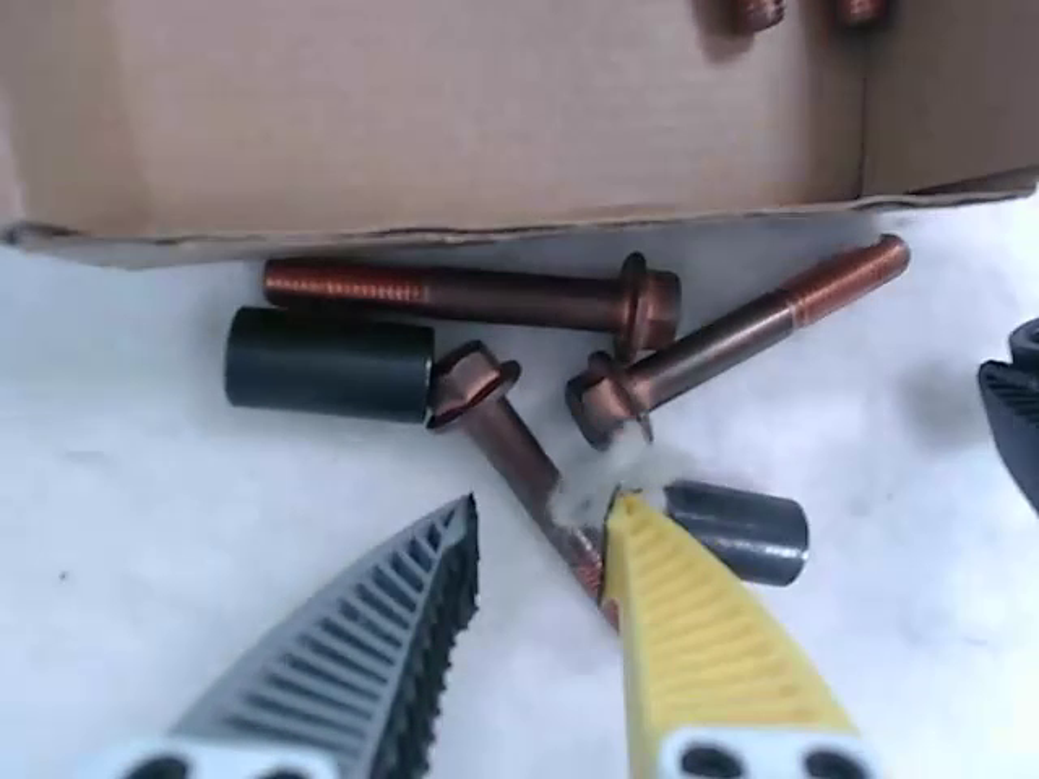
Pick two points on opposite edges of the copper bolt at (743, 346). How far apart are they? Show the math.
Real size ≈ 6.8 cm
Endpoints: (574, 415), (855, 301)
Apparent size = √((855 − 574)² + (415 − 301)²) = 303 px
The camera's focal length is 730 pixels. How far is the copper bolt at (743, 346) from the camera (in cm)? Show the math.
Depth = focal length × real size / apparent size = 730 × 6.8 / 303 = 16.4 cm
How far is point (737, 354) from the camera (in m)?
0.158
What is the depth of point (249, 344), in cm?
13.7
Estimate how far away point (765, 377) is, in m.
0.171
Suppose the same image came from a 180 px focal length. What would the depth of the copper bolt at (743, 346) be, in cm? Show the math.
Depth = focal length × real size / apparent size = 180 × 6.8 / 303 = 4.0 cm
